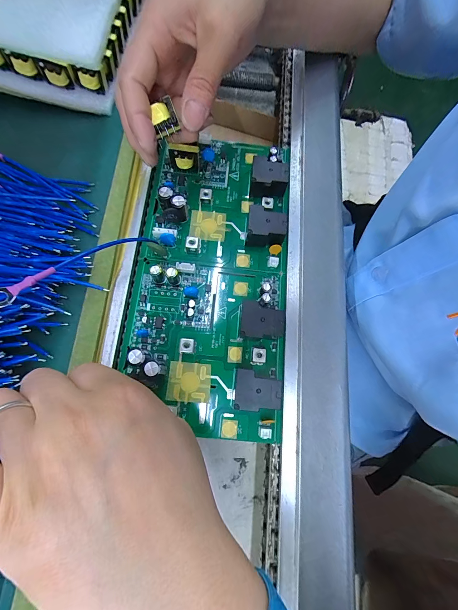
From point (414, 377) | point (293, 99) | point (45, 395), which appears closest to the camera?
point (45, 395)

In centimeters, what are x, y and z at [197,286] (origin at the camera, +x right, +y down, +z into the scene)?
(-2.6, -1.5, 22.4)

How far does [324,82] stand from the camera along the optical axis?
0.904ft

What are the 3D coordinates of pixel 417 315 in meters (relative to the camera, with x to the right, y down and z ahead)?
(0.130, 0.007, 0.190)

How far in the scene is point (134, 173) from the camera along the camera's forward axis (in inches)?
9.11

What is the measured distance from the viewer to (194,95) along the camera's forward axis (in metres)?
0.183

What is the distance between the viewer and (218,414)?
0.198m

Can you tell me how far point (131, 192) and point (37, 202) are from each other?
0.232ft

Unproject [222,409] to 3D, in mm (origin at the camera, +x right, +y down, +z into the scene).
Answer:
(-5, 76, 199)

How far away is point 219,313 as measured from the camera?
0.717ft

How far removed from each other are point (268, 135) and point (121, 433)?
16.35 inches

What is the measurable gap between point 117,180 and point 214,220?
8.6cm

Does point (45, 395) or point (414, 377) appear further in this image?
point (414, 377)

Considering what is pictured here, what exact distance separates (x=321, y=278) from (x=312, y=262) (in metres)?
0.015

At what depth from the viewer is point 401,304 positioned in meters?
0.200

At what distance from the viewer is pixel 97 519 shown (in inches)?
3.74

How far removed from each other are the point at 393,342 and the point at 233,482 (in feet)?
0.678

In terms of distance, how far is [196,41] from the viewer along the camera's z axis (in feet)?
0.565

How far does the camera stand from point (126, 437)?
0.362 feet

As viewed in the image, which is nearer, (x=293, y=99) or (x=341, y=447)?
(x=341, y=447)

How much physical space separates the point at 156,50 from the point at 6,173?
16.0cm

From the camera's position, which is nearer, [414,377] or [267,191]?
[414,377]

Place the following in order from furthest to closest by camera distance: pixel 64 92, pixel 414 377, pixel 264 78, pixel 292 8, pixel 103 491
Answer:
pixel 264 78 → pixel 64 92 → pixel 292 8 → pixel 414 377 → pixel 103 491
